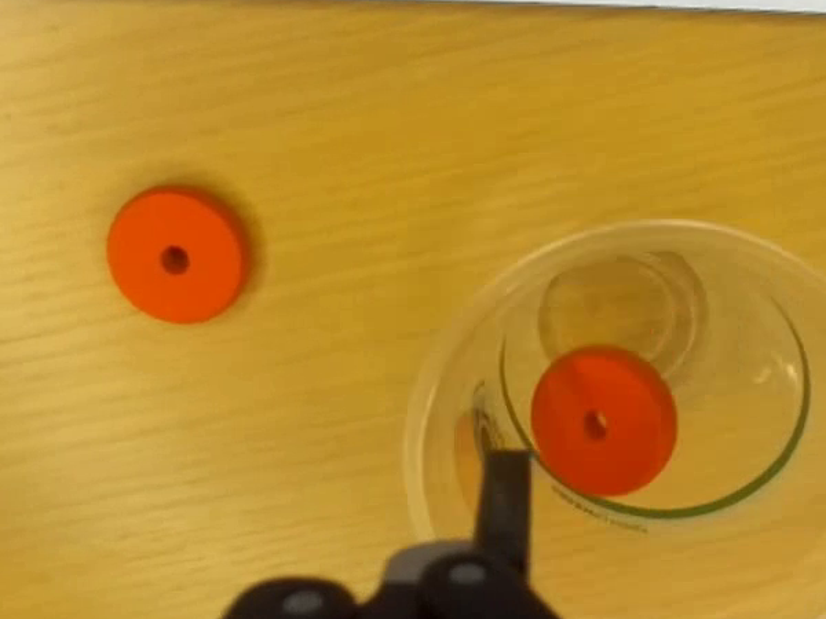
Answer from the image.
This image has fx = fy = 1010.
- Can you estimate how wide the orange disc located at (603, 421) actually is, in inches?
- 1.5 inches
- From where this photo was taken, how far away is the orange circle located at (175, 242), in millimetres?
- 268 millimetres
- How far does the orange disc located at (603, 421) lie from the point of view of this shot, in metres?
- 0.263 metres
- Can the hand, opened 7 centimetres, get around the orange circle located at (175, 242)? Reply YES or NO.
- YES
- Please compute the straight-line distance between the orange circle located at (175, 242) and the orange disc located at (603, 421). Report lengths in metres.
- 0.123 metres
